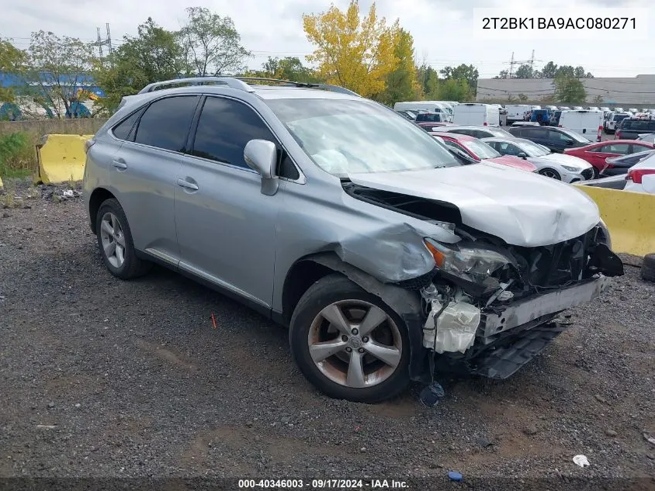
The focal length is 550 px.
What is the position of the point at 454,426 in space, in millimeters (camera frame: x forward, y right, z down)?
(3168, 729, 1040)

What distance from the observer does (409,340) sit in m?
3.02

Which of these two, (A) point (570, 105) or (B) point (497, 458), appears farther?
(A) point (570, 105)

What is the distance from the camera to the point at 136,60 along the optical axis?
2638cm

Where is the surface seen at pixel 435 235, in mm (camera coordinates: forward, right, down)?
(2985, 586, -55)

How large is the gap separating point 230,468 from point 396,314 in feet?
3.85

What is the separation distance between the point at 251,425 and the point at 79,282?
3051 mm

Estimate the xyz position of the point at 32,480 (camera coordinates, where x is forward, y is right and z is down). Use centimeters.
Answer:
(266, -142, 114)

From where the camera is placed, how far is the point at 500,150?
51.7ft

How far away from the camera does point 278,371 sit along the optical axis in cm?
377

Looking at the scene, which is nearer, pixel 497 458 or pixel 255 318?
pixel 497 458

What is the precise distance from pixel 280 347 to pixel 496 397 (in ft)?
5.14

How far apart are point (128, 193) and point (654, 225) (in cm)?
588

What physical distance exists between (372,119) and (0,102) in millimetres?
17902

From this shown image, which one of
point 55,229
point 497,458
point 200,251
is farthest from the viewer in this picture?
point 55,229

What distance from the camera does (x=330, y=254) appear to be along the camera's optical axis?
3.30 meters

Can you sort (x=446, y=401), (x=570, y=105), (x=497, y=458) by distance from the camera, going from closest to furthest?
(x=497, y=458)
(x=446, y=401)
(x=570, y=105)

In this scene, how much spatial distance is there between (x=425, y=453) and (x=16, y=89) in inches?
836

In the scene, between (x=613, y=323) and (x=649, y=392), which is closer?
(x=649, y=392)

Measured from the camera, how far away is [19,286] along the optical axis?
527cm

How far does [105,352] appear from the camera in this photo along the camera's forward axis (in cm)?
397

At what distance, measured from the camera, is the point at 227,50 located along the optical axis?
3340cm

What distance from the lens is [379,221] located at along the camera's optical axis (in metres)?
3.08
